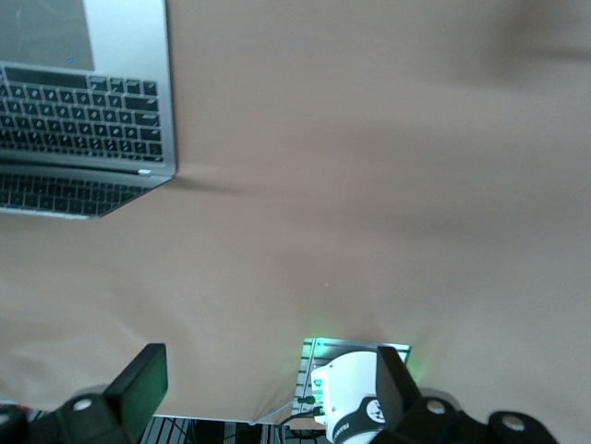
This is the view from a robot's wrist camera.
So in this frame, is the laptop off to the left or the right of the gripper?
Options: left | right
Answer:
left
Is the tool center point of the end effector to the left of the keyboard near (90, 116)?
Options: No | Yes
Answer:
No
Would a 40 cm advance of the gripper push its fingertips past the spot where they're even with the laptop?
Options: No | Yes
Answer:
Yes
